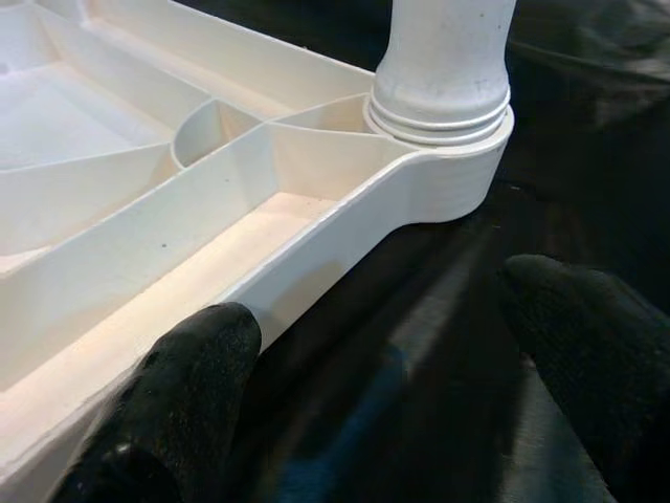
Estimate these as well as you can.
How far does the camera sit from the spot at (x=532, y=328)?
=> The depth is 8.8 cm.
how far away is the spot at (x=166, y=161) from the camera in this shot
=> About 18.4 cm from the camera.
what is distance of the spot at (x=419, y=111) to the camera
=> 15.5 cm from the camera.
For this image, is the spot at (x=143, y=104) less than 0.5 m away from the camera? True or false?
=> True.
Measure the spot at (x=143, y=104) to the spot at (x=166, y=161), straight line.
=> Estimated: 8.1 cm.
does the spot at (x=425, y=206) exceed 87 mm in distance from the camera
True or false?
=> True.
